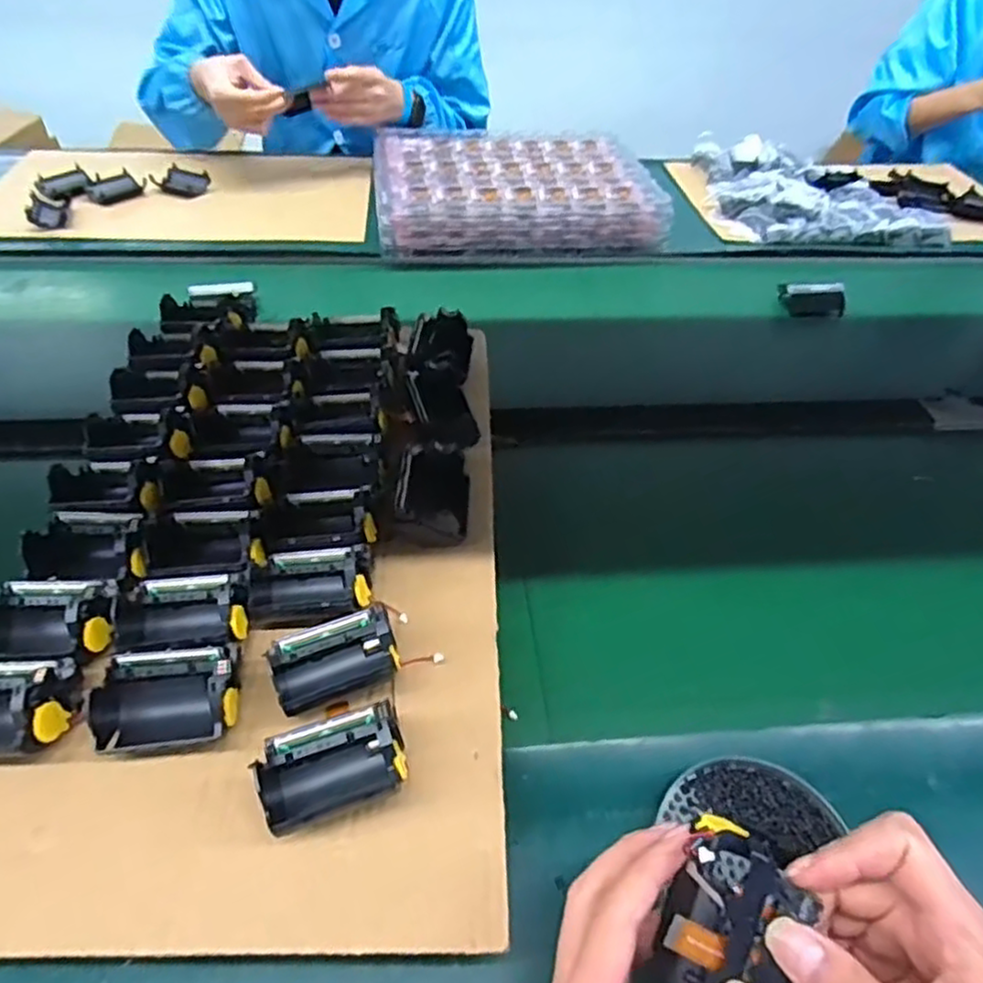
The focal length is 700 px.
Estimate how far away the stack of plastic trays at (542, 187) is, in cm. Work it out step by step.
Opposite edges: (375, 197), (670, 197)
Actual size ≈ 41.8 cm
Apparent size = 670 - 375 = 295 px
Distance = focal length * actual size / apparent size = 700 * 41.8 / 295 = 99.2 cm
